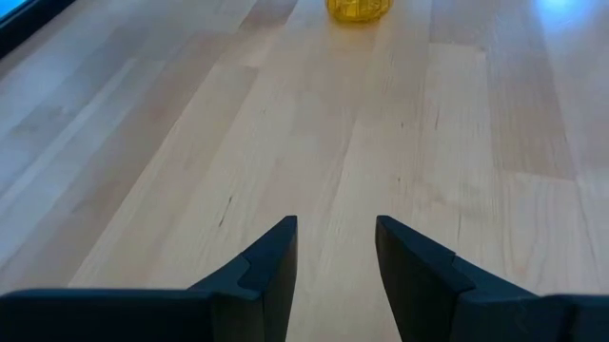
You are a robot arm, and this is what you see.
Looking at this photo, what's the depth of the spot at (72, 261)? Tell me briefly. 18.3 cm or so.
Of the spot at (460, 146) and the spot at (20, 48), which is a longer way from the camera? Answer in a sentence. I think the spot at (20, 48).
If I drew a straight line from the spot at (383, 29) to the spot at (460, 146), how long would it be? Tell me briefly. Roughly 14.5 cm in a straight line.
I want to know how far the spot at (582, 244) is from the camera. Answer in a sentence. Its depth is about 16.3 cm.
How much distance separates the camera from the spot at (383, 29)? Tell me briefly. 28.6 cm, roughly.
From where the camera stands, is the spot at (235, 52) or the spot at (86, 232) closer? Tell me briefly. Should be the spot at (86, 232).
